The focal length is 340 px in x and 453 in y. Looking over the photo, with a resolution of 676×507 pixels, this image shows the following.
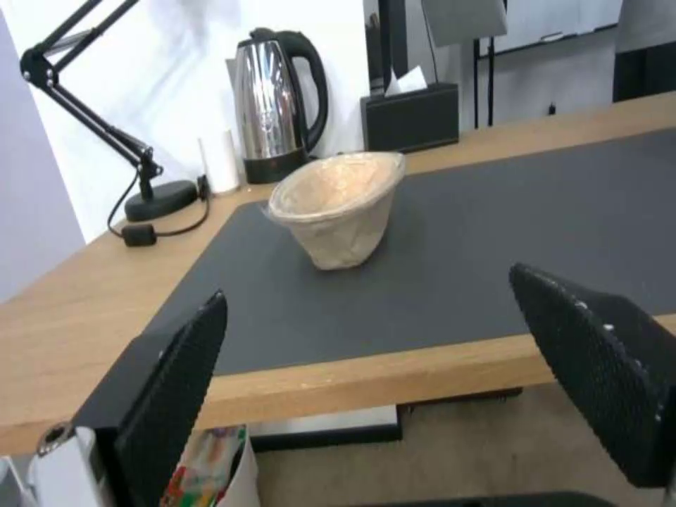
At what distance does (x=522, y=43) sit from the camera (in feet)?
7.667

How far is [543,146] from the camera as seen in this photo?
1.892ft

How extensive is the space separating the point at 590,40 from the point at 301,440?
108.59 inches

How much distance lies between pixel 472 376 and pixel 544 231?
0.631ft

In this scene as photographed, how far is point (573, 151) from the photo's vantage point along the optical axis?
0.525 meters

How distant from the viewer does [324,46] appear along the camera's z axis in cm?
79.0

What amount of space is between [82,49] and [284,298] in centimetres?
58.4

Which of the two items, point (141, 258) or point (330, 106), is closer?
point (141, 258)

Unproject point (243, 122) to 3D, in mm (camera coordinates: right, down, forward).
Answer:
(-195, -209, 699)

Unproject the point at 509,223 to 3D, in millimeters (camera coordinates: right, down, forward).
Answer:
(180, -26, 356)

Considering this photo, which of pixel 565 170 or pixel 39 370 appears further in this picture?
pixel 565 170

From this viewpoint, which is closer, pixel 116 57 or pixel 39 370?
pixel 39 370

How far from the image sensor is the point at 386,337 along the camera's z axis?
23.7 cm

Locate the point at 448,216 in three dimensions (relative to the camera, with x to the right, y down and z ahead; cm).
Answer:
(13.0, -3.6, 40.2)

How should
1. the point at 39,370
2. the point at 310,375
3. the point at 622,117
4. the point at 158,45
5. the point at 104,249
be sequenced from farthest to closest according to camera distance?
1. the point at 158,45
2. the point at 622,117
3. the point at 104,249
4. the point at 39,370
5. the point at 310,375

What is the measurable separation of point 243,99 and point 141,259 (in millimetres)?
331

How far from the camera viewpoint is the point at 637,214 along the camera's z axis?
1.069 feet

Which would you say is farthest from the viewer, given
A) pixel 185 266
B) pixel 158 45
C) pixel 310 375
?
pixel 158 45

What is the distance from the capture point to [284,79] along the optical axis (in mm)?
684

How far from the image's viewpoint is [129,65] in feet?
2.659

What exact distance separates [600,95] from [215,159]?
2.956 metres

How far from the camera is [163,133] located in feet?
2.796

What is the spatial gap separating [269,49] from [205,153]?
20.0cm
